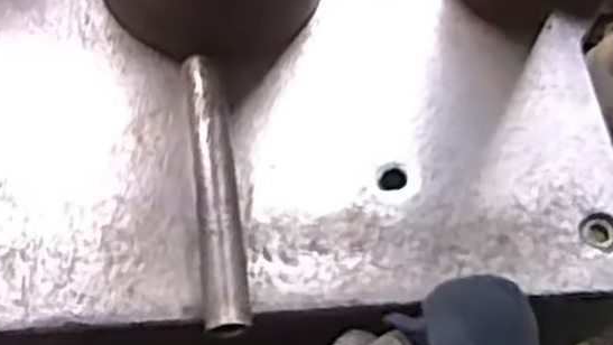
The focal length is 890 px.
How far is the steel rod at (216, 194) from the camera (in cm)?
43.5
